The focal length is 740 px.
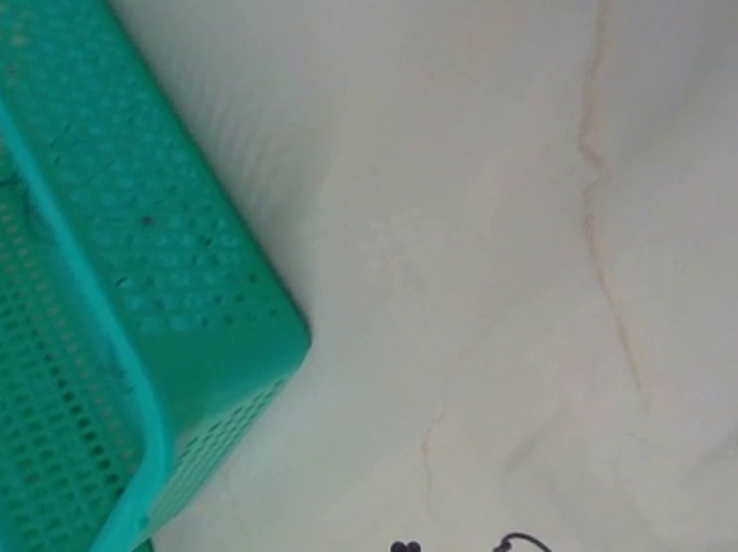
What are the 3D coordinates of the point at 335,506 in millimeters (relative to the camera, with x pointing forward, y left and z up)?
(353, 17, -112)

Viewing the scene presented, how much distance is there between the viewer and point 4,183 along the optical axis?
542mm

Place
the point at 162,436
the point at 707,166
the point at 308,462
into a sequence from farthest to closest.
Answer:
the point at 308,462 > the point at 162,436 > the point at 707,166

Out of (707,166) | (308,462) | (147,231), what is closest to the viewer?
(707,166)

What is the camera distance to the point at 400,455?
31.4cm

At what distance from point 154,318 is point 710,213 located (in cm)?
19.0

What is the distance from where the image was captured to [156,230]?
1.020 feet

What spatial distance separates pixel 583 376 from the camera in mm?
245

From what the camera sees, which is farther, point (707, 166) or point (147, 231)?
point (147, 231)

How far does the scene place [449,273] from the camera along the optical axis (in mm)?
280

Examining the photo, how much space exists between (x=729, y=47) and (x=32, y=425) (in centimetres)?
43.0

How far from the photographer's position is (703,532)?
0.731 ft

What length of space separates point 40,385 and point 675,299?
1.316 ft

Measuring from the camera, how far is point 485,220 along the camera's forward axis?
264 millimetres

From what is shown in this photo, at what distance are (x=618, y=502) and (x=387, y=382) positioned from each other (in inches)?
4.26

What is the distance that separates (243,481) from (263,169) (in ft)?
0.579

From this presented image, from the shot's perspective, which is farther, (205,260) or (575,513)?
(205,260)

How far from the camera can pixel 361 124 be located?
0.983 ft

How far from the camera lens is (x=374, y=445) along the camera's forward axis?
1.067ft

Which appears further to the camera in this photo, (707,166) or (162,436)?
(162,436)

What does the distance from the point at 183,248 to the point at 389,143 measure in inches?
3.87

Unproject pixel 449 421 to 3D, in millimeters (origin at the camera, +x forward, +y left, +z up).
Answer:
(291, -32, -58)

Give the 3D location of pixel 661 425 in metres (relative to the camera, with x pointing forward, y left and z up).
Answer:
(0.228, -0.092, -0.047)
